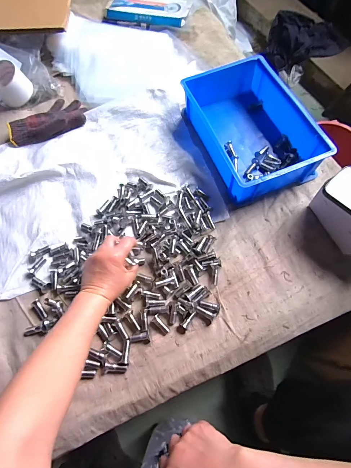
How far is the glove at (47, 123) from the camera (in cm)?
62.7
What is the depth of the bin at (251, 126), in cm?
57.2
